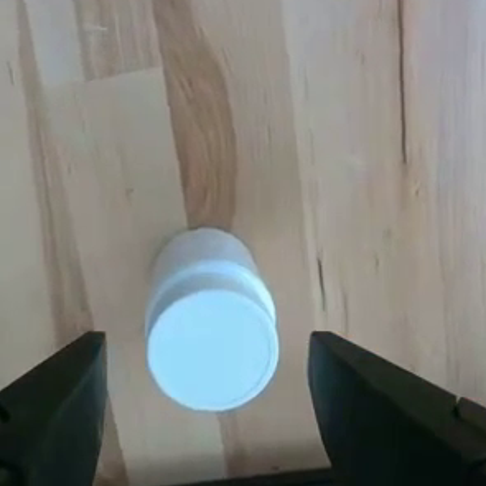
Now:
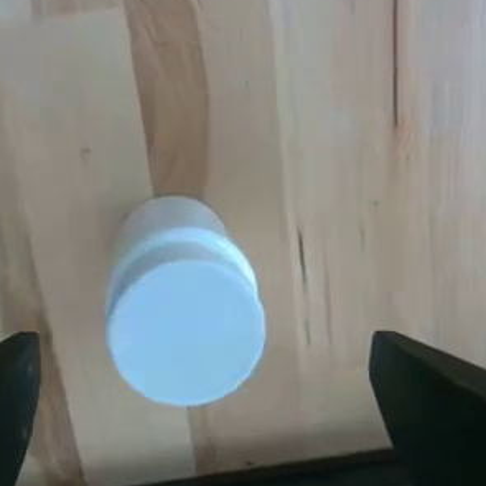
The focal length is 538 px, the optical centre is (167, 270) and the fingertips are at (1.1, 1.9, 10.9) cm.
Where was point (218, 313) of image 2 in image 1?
[237, 334]
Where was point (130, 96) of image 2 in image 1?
[168, 144]
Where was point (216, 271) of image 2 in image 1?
[237, 299]
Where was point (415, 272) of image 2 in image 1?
[427, 298]
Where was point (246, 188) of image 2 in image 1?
[269, 220]
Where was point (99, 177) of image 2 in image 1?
[141, 212]
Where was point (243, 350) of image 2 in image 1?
[256, 367]
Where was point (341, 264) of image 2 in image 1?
[357, 289]
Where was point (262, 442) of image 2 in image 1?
[287, 448]
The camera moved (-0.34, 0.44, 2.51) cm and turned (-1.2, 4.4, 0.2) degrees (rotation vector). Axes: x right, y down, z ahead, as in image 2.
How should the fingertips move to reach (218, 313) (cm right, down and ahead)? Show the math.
Same point in image 1: (237, 334)
Lens distortion: small
With the camera's turn undone = (237, 334) rotated by (1.2, -4.4, -0.2) degrees = (195, 322)
Disparity in x = 195 - 218 = -23 px
Pixels from centre = 195 - 167 = 28 px
Depth = (focal length * move right - pixels from centre * move ahead) / disparity = (538 * (-0.34) - 28 * 2.51) / (-23) = (-182.92 - 70.28) / (-23) = -253.2 / (-23) = 11.0 cm
Right of the camera = (x - centre x) * depth / focal length = (218 - 167) * 11.0 / 538 = 1.0 cm
Down from the camera = (y - centre y) * depth / focal length = (313 - 270) * 11.0 / 538 = 0.9 cm
From the fingertips = (right, down, depth) - fingertips = (1.0, 0.9, 11.0) - (1.1, 1.9, 10.9) = (-0.1, -1.0, 0.1) cm
Between the fingers? yes
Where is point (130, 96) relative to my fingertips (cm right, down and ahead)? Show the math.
Same point in image 1: (168, 144)
Lens distortion: small
With the camera's turn undone = (168, 144) rotated by (1.2, -4.4, -0.2) degrees = (126, 132)
Disparity in y = 132 - 96 = 36 px
Pixels from centre = 132 - 270 = -138 px
Depth = (focal length * move down - pixels from centre * move ahead) / disparity = (538 * 0.44 - (-138) * 2.51) / 36 = (236.72 - (-346.38)) / 36 = 583.1 / 36 = 16.2 cm
Right of the camera = (x - centre x) * depth / focal length = (130 - 167) * 16.2 / 538 = -1.1 cm
Down from the camera = (y - centre y) * depth / focal length = (96 - 270) * 16.2 / 538 = -5.2 cm
From the fingertips = (right, down, depth) - fingertips = (-1.1, -5.2, 16.2) - (1.1, 1.9, 10.9) = (-2.2, -7.1, 5.3) cm
Between the fingers? no
